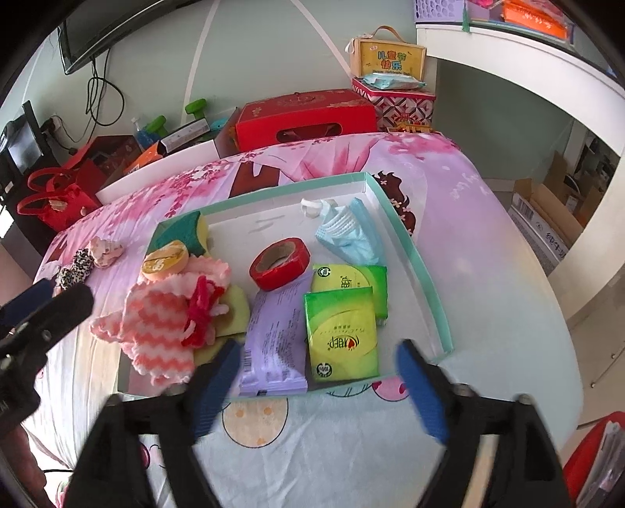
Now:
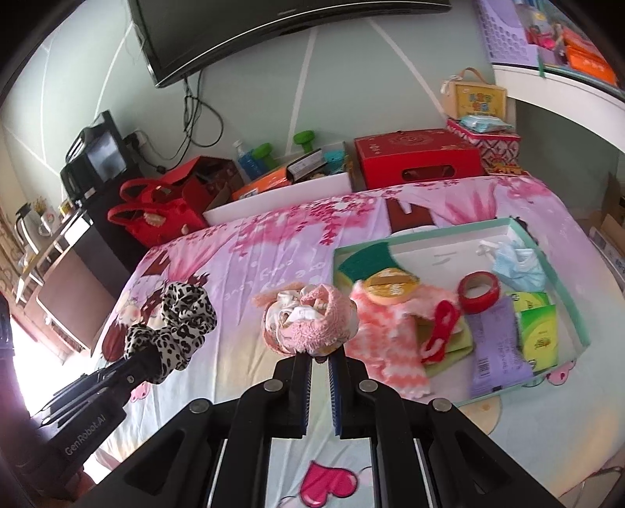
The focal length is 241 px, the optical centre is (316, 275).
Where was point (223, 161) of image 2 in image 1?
[124, 138]
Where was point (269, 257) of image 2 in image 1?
[126, 234]
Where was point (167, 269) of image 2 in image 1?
[63, 253]
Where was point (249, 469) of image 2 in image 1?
on the gripper
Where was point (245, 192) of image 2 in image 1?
[131, 168]
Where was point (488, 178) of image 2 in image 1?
[373, 134]
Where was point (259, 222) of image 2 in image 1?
[132, 198]
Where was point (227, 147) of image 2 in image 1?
[128, 123]
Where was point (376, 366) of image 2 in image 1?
[128, 344]
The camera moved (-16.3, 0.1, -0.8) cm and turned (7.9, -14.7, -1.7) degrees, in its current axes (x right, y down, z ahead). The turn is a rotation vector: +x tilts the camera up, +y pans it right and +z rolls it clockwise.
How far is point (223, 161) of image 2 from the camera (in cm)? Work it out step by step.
Match in image 1: (124, 138)
Lens distortion: too large to triangulate
Estimated depth ≈ 75.3 cm
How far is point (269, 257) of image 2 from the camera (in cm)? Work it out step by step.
Match in image 1: (126, 234)
Lens distortion: too large to triangulate
Estimated depth ≈ 42.2 cm
